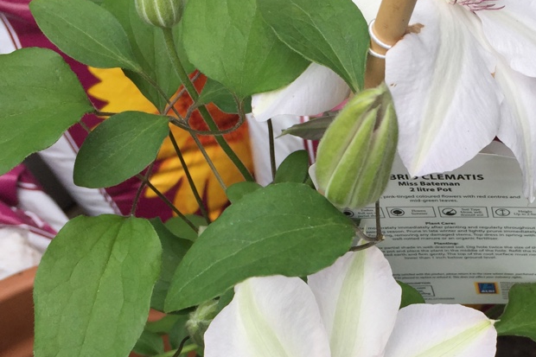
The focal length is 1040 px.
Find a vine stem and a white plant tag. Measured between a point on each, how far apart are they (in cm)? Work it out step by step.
Vine stem: at (204, 116), depth ~ 48.9 cm
White plant tag: at (465, 230), depth ~ 48.9 cm
Difference across the image ~ 13.4 cm
Depth difference = 48.9 - 48.9 = 0.0 cm
Total distance = sqrt(difference across the image**2 + depth difference**2) = sqrt(13.4**2 + 0.0**2) = 13.4 cm
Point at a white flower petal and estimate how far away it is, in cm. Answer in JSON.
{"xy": [443, 89], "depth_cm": 39.2}
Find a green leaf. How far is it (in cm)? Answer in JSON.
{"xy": [91, 306], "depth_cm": 40.8}
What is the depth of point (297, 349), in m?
0.41
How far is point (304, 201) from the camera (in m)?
0.40
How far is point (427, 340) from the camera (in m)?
0.41
